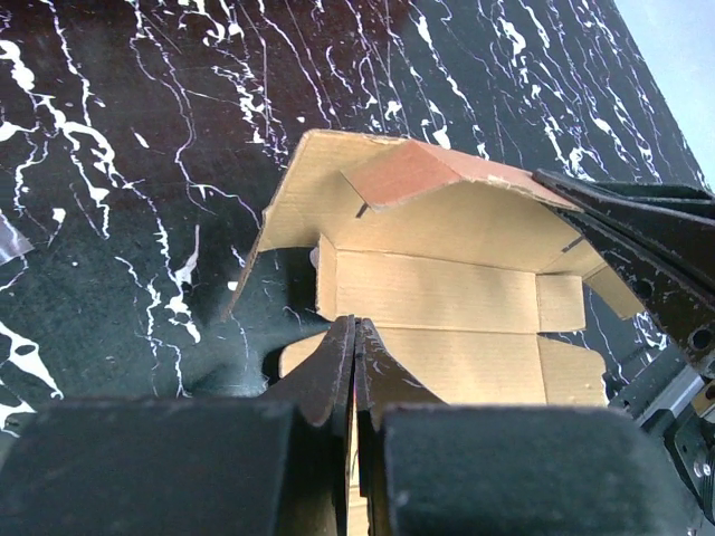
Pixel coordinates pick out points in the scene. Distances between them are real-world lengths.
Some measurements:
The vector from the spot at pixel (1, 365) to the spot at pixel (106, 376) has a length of 4.0 cm.
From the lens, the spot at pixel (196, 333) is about 22.6 cm away.
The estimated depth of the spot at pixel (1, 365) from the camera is 18.6 cm.
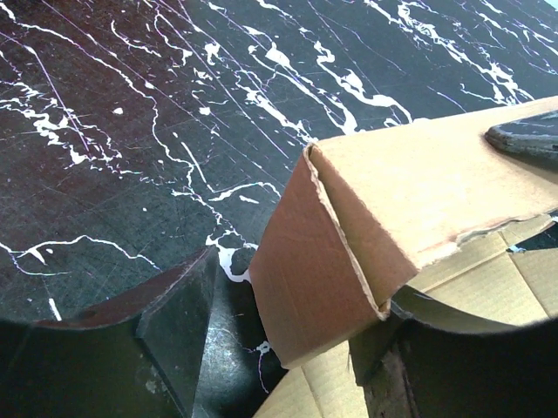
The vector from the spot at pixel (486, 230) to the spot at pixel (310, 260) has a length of 4.9 cm.
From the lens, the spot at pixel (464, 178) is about 10.2 cm away.
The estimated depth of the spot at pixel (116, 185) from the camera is 17.1 cm.
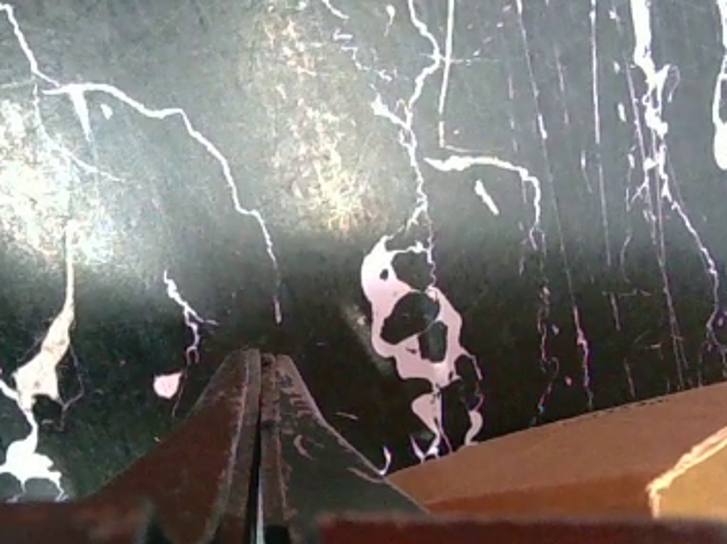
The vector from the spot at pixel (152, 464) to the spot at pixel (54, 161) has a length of 7.3 cm.
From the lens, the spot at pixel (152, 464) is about 8.8 cm away.
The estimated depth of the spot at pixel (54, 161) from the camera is 13.9 cm.
